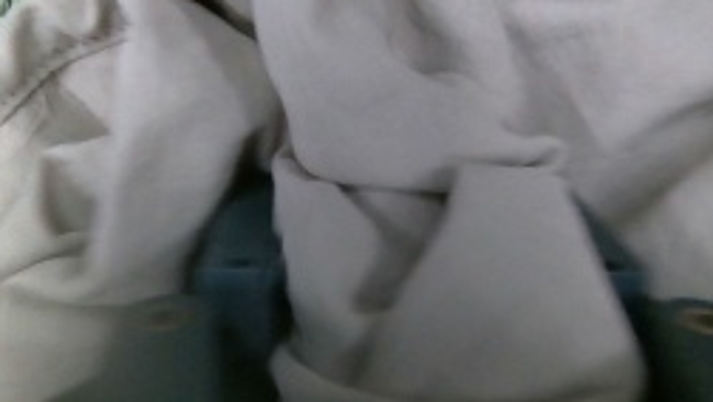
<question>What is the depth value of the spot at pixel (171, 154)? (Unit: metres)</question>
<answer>0.095 m or so.</answer>
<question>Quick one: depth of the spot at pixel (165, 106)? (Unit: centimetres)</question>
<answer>Its depth is about 9.4 cm.</answer>
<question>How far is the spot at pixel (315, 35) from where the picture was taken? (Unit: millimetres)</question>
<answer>Approximately 92 mm.</answer>
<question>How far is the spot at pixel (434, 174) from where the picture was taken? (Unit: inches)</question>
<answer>Roughly 3.7 in from the viewpoint.</answer>
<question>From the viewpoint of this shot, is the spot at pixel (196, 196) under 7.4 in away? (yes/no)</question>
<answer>yes</answer>
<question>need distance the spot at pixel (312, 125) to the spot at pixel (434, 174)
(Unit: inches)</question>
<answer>~0.8 in</answer>
